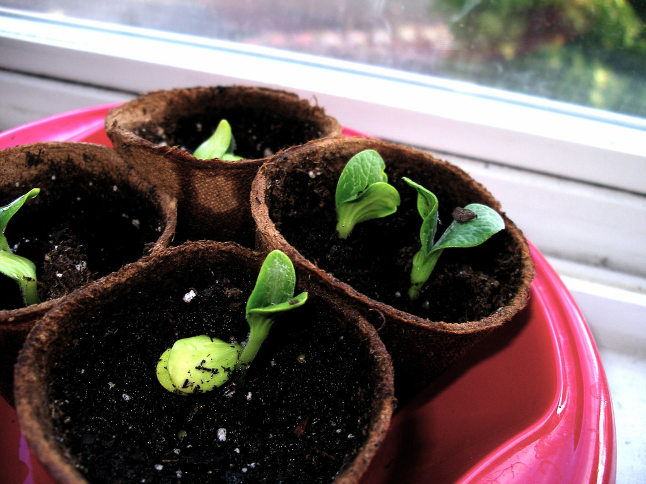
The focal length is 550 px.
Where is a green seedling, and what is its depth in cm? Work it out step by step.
Location: (225, 356)
Opposite edges: (170, 391), (295, 275)
Span in pixels = sqrt((295 - 170)^2 + (391 - 275)^2) = 171 px
Actual span ≈ 3.6 cm
Distance = focal length * actual span / span in pixels = 550 * 3.6 / 171 = 11.6 cm
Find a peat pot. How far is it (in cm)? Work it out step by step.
Location: (391, 253)
Opposite edges: (263, 166), (499, 324)
Span in pixels = sqrt((499 - 263)^2 + (324 - 166)^2) = 284 px
Actual span ≈ 7.7 cm
Distance = focal length * actual span / span in pixels = 550 * 7.7 / 284 = 14.9 cm
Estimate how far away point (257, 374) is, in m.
0.124
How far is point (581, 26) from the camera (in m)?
0.193
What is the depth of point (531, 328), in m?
0.149
